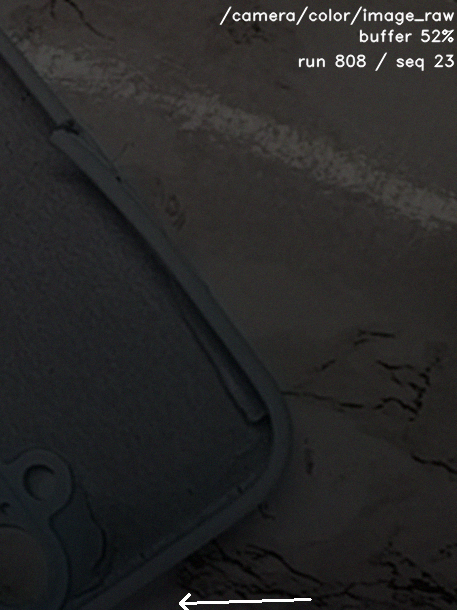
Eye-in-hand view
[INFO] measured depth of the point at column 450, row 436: 0.109 m
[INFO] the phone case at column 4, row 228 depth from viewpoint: 0.119 m
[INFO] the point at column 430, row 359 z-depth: 0.111 m
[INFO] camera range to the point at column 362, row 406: 0.111 m
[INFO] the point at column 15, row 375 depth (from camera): 0.116 m
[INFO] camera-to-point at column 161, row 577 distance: 0.110 m
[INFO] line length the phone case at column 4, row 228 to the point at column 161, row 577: 0.070 m
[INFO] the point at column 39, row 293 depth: 0.117 m
